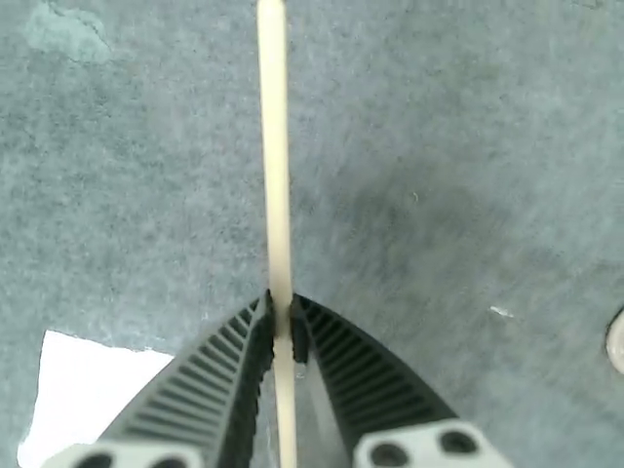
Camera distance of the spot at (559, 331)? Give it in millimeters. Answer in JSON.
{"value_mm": 234}

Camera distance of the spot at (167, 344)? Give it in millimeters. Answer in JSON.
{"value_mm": 210}

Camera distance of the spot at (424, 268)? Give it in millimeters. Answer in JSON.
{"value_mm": 225}

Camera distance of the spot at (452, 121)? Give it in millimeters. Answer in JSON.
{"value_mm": 226}

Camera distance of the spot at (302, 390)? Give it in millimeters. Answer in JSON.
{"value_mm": 212}

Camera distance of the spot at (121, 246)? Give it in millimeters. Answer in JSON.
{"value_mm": 207}

